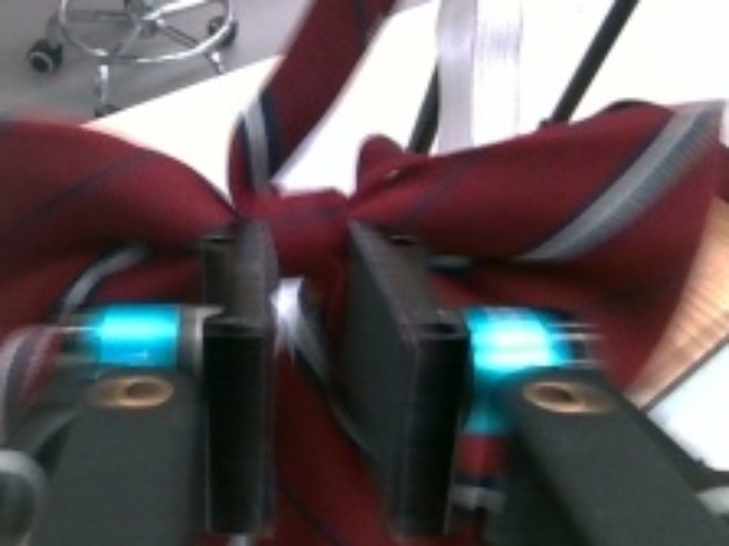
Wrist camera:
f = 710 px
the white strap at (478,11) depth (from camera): 12.1 cm.
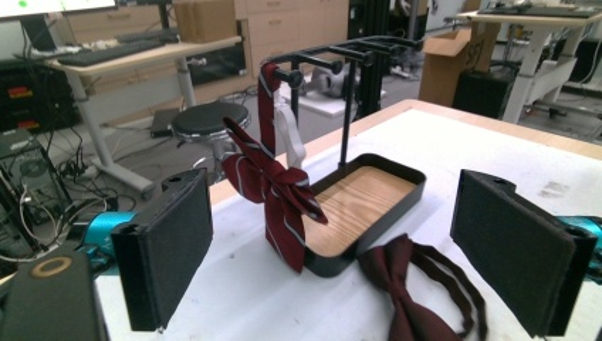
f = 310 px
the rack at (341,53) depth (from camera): 29.3 cm.
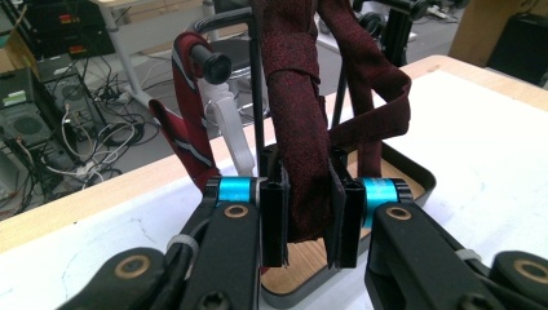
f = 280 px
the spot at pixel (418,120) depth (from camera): 39.1 cm.
